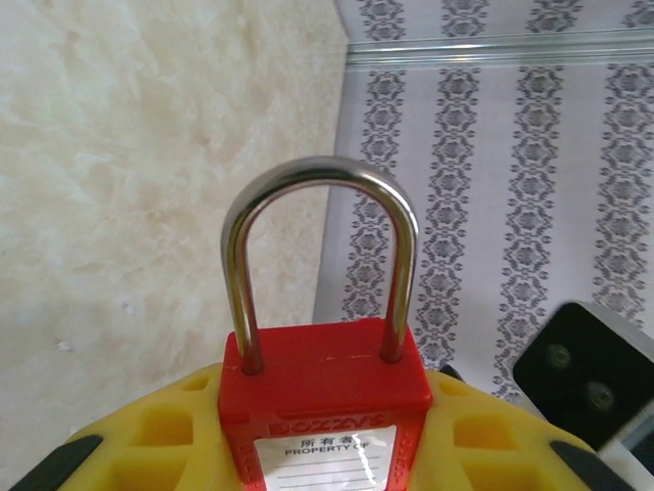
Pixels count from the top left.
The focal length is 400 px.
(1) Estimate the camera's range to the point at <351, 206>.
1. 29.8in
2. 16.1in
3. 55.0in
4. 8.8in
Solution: 1.
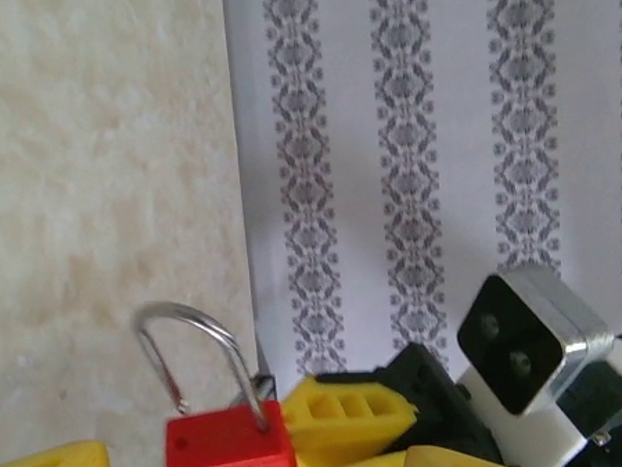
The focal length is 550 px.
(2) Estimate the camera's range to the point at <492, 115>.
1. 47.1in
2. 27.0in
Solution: 2.
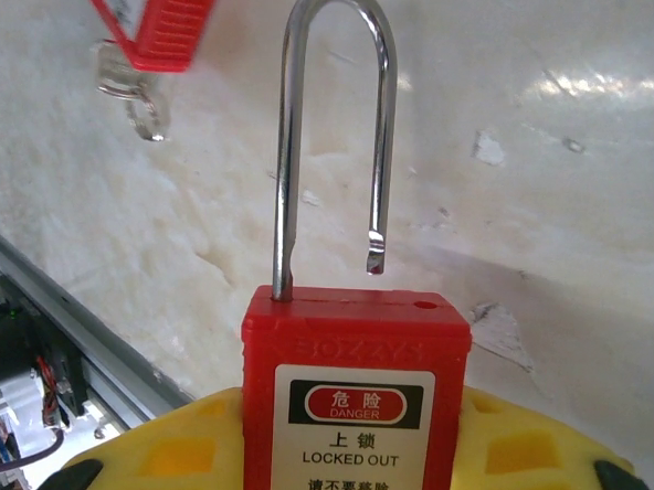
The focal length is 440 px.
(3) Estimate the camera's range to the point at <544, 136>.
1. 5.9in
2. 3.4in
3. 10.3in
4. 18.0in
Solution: 2.
